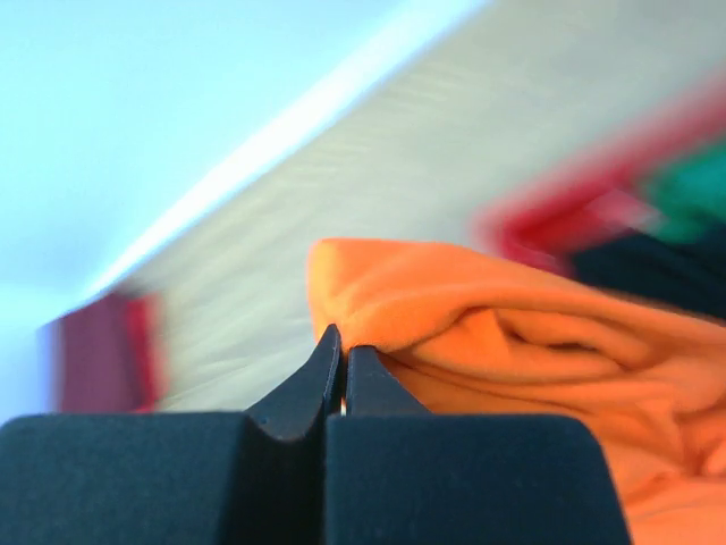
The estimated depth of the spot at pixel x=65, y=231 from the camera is 28 in.
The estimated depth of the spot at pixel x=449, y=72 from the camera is 19 in.
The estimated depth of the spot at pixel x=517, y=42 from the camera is 18 in.
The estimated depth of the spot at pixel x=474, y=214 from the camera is 18 in.
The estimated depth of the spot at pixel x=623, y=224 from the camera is 14 in.
